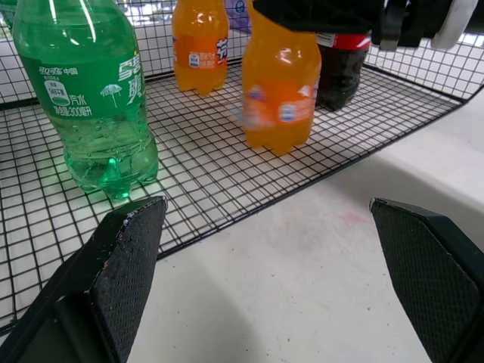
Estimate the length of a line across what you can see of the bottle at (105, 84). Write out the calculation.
Real span ≈ 6.3 cm
Opposite edges: (44, 110), (141, 69)
Apparent span = sqrt((141 - 44)^2 + (110 - 69)^2) = 105 px
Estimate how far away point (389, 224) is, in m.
0.092
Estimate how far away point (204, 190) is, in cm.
22.9
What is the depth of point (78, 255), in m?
0.064
